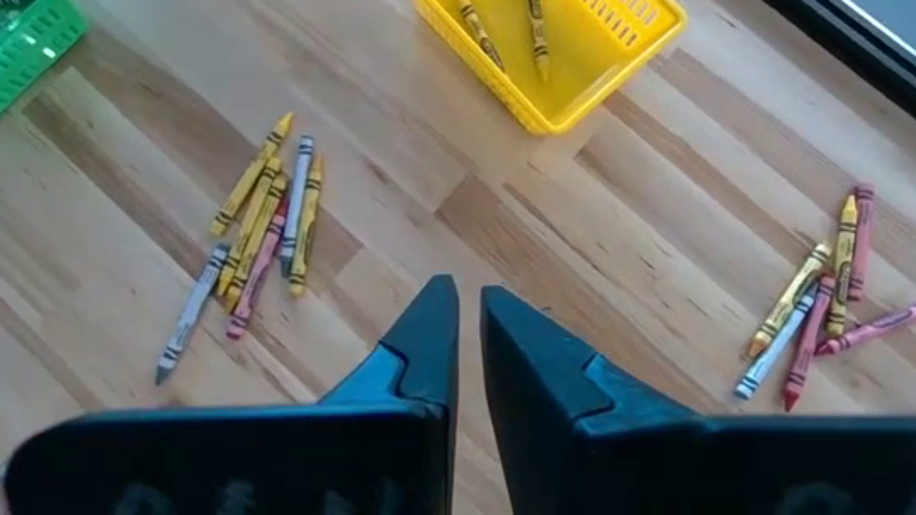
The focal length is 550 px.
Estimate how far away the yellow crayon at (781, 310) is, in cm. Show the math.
Real span ≈ 9.0 cm
Endpoints: (751, 355), (827, 245)
Apparent span = √((827 - 751)² + (355 - 245)²) = 134 px
Depth = focal length × real span / apparent span = 550 × 9.0 / 134 = 36.9 cm
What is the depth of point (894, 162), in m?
0.375
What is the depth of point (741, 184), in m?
0.369
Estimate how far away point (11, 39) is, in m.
0.315
